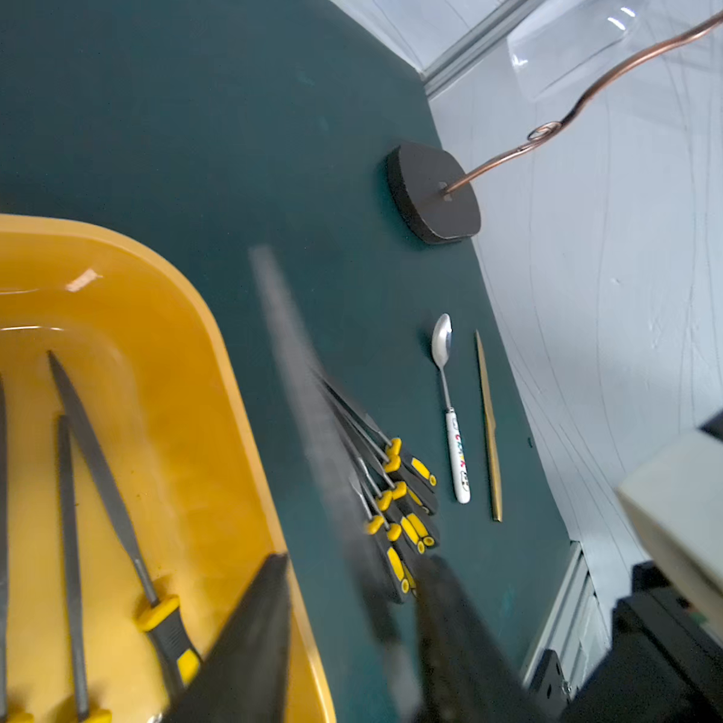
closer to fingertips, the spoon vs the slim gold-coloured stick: the spoon
